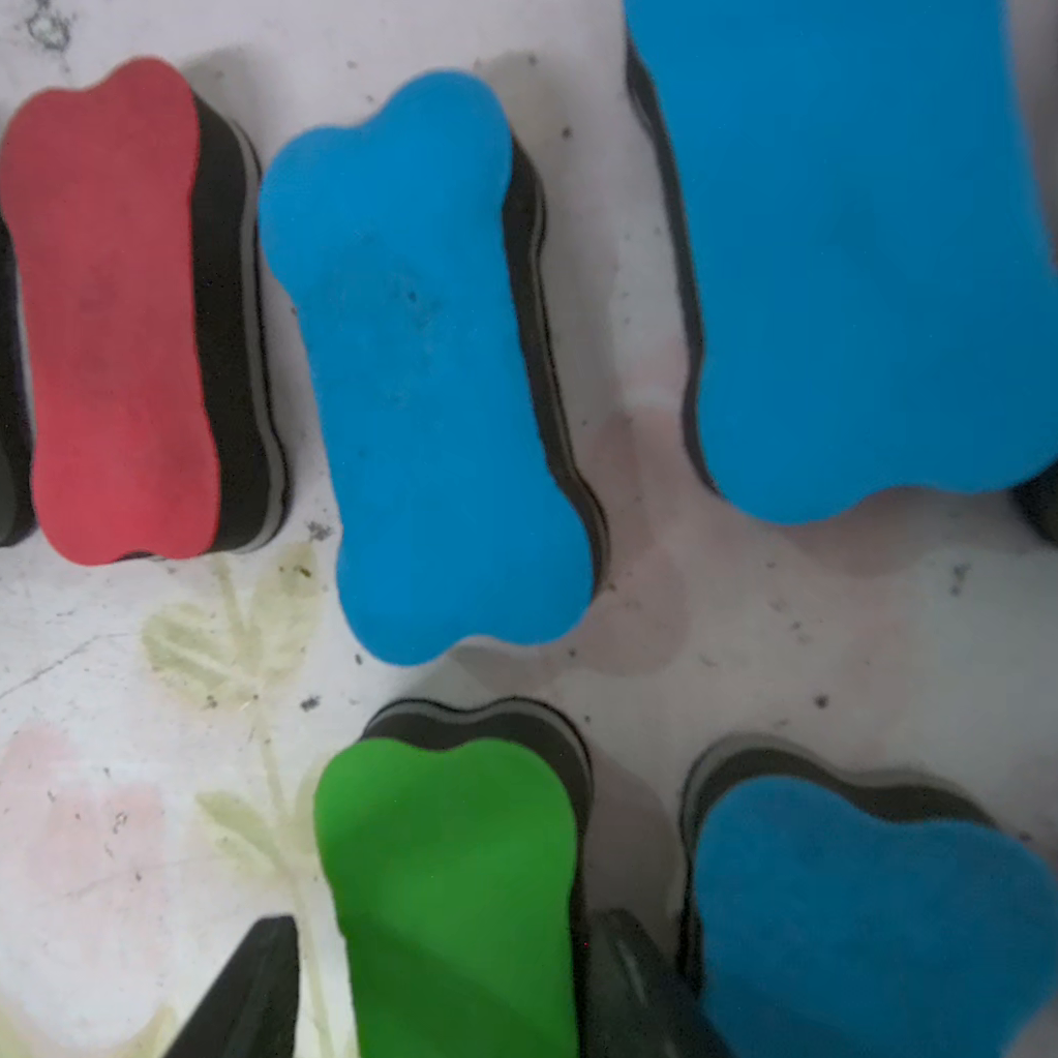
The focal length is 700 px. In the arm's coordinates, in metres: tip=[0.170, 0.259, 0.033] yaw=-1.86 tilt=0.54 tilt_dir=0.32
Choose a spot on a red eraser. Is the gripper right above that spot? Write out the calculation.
Red eraser: pixel (123, 170)
Where the gripper would land: (452, 925)
Gap right in the picture ≈ -0.051 m
Gap up in the picture ≈ 0.105 m
Picture right, in the arm's axes = (cos(yaw), sin(yaw)) = (cos(-1.86), sin(-1.86)) = (-0.285, -0.958)
Picture up, in the arm's axes = (-sin(yaw), cos(yaw)) = (0.958, -0.285)
Move = gap right × picture right + gap up × picture up = -0.051 × (-0.285, -0.958) + 0.105 × (0.958, -0.285) = (0.115, 0.019) m
Target = tip + move = (0.170, 0.259) + (0.115, 0.019) = (0.285, 0.278) m
Distance to move = √(0.115² + 0.019²) = 0.117 m
Lined up (within 0.02 m)? 0.117 ≥ 0.02, so no
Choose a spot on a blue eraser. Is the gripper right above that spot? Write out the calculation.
Blue eraser: pixel (398, 204)
Where the gripper would land: (452, 925)
Gap right in the picture ≈ -0.005 m
Gap up in the picture ≈ 0.094 m
Picture right, in the arm's axes = (cos(yaw), sin(yaw)) = (cos(-1.86), sin(-1.86)) = (-0.285, -0.958)
Picture up, in the arm's axes = (-sin(yaw), cos(yaw)) = (0.958, -0.285)
Move = gap right × picture right + gap up × picture up = -0.005 × (-0.285, -0.958) + 0.094 × (0.958, -0.285) = (0.091, -0.022) m
Target = tip + move = (0.170, 0.259) + (0.091, -0.022) = (0.261, 0.237) m
Distance to move = √(0.091² + (-0.022)²) = 0.094 m
Lined up (within 0.02 m)? 0.094 ≥ 0.02, so no
